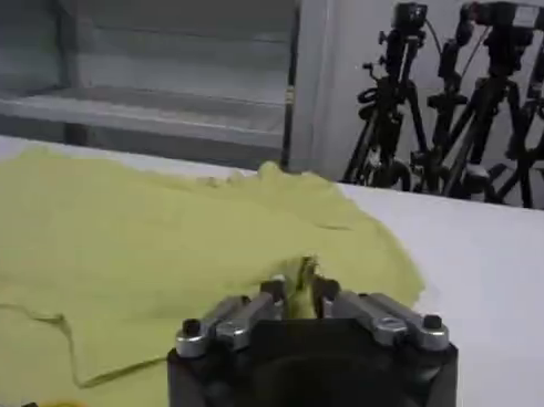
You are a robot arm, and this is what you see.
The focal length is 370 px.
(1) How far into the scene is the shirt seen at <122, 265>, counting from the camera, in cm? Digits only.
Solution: 30.3
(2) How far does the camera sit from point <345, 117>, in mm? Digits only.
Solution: 1357
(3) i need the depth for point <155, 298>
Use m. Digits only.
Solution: 0.270
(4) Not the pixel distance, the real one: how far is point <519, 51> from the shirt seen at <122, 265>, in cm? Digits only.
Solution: 103.5
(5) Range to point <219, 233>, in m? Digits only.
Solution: 0.357
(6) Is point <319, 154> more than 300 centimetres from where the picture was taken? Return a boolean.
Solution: false
